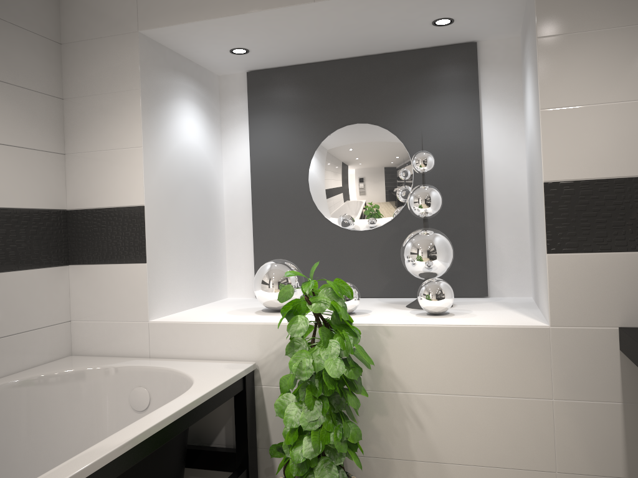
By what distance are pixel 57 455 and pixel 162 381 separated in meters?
0.54

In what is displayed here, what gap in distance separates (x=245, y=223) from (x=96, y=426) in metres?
1.42

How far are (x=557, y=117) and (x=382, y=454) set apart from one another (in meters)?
1.53

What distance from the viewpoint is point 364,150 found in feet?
10.3

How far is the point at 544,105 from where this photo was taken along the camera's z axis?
213 centimetres

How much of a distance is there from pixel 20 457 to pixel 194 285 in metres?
1.13

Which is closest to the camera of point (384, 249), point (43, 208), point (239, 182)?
point (43, 208)

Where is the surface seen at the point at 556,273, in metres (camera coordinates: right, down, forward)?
(0.91, 0.20, 2.12)

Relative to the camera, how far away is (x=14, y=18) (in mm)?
2517

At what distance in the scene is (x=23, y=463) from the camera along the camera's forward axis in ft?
7.50

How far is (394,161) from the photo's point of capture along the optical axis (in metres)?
3.10

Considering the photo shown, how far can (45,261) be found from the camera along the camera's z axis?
2629 millimetres

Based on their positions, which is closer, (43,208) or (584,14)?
(584,14)

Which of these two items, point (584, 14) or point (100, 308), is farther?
point (100, 308)

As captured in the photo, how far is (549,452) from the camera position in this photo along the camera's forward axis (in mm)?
2127

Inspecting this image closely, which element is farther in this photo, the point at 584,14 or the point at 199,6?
the point at 199,6

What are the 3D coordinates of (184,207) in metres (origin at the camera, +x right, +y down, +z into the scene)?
(-0.73, -0.07, 3.00)

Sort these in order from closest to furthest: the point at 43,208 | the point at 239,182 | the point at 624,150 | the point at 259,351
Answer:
the point at 624,150 < the point at 259,351 < the point at 43,208 < the point at 239,182

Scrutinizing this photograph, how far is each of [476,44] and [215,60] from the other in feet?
4.77

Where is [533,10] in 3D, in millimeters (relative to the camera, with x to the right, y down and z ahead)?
(862, -849, 2223)

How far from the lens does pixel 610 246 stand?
2068 millimetres

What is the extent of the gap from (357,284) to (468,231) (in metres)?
0.69

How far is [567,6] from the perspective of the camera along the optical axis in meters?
2.11
